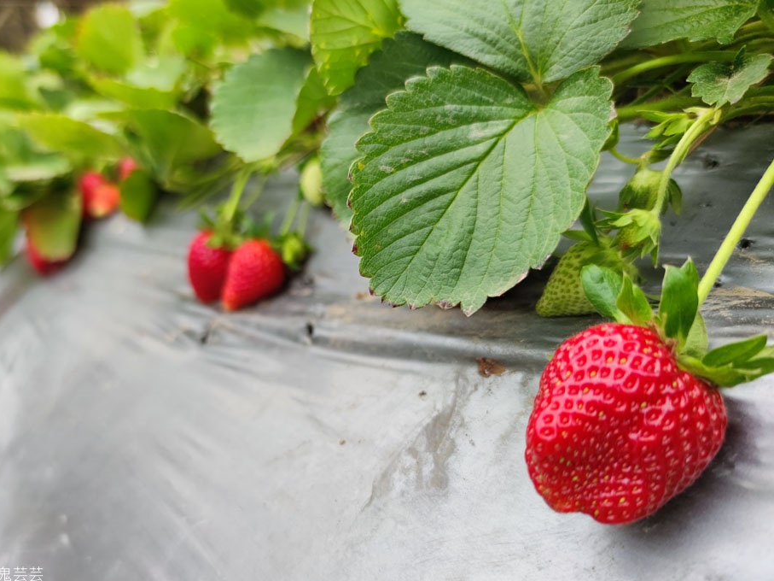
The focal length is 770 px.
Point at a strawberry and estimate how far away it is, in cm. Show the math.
Position in the image: (619, 425)
Edges: (549, 504), (675, 359)
Size in the image = √((675 − 549)² + (504 − 359)²) = 192 px
Actual size ≈ 3.7 cm
Depth = focal length × actual size / size in the image = 770 × 3.7 / 192 = 14.8 cm
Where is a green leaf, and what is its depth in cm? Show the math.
Position in the image: (471, 184)
Edges: (361, 270), (604, 79)
Size in the image = √((604 − 361)² + (270 − 79)²) = 309 px
Actual size ≈ 7.3 cm
Depth = focal length × actual size / size in the image = 770 × 7.3 / 309 = 18.2 cm
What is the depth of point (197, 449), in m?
0.259
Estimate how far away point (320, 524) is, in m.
0.207
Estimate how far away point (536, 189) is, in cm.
17.5
